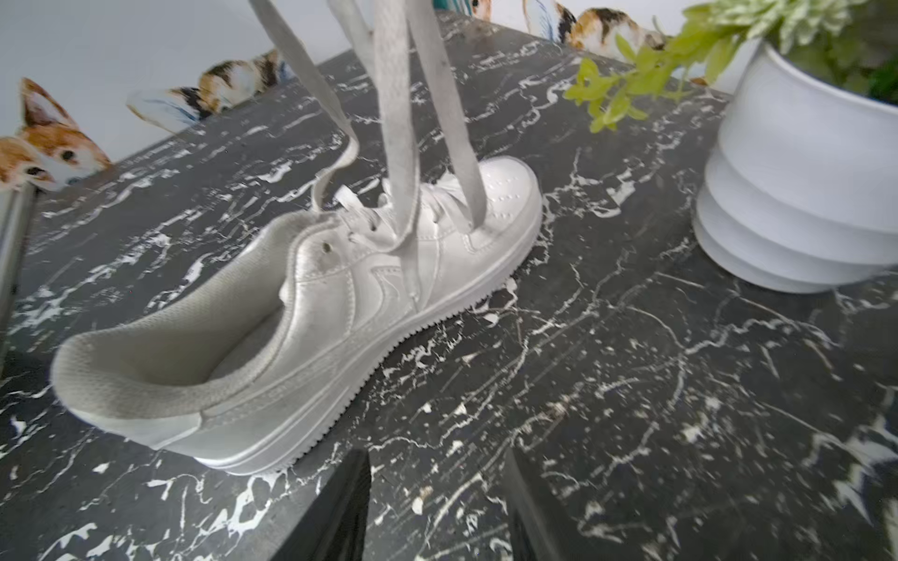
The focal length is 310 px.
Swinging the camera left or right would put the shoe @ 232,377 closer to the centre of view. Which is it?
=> left
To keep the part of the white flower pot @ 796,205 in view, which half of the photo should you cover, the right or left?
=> left
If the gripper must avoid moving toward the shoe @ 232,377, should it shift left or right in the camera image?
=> right
